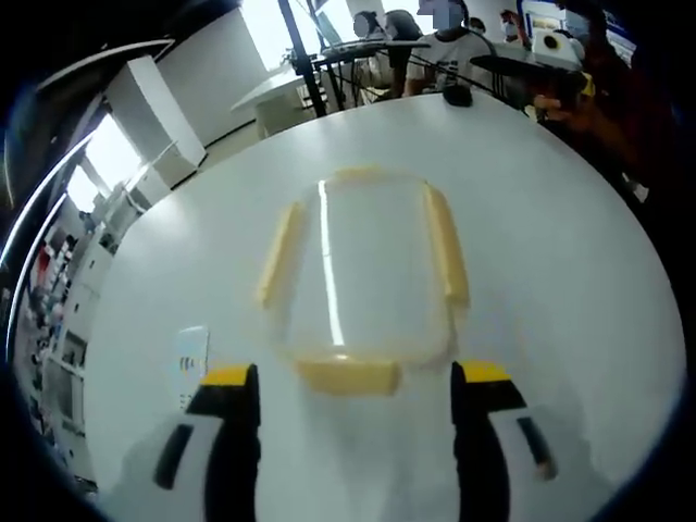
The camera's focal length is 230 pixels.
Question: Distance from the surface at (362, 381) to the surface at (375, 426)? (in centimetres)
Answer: 3.4

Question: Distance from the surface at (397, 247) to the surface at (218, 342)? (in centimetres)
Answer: 19.0

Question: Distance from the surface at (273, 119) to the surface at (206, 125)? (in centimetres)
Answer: 287.9

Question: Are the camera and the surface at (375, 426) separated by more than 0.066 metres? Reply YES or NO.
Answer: YES.

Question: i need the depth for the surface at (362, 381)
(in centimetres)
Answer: 13.9

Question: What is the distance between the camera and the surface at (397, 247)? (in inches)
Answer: 7.6

